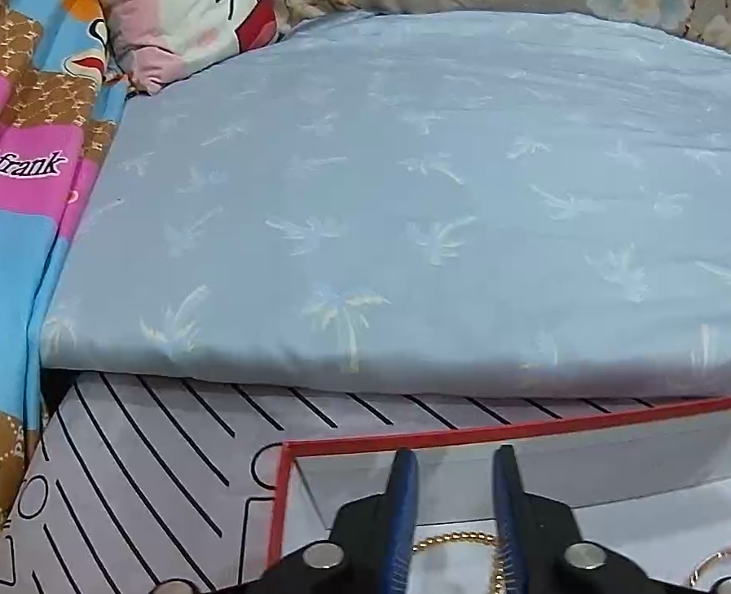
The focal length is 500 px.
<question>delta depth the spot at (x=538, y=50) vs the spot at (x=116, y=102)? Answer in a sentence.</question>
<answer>The spot at (x=538, y=50) is farther by 5.1 inches.</answer>
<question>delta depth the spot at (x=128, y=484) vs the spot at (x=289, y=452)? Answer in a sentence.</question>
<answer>The spot at (x=128, y=484) is farther by 2.2 inches.</answer>
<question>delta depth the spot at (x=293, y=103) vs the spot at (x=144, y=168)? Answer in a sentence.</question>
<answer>The spot at (x=293, y=103) is farther by 3.5 inches.</answer>
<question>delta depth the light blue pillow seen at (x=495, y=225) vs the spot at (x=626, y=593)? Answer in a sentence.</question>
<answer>The light blue pillow seen at (x=495, y=225) is farther by 9.2 inches.</answer>
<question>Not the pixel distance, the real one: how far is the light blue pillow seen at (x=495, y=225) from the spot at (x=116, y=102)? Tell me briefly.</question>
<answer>approx 19.5 inches</answer>
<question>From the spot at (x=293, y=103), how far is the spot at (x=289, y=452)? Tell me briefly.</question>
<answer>Best guess: 16.4 inches.</answer>
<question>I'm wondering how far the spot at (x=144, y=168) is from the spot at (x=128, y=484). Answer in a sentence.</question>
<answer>The distance is about 11.1 inches.</answer>
